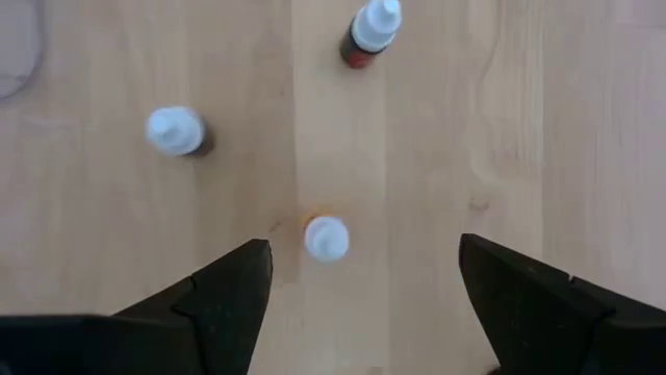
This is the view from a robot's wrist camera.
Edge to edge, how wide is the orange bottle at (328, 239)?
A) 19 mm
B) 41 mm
A
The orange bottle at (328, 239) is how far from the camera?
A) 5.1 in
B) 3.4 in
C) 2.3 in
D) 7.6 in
A
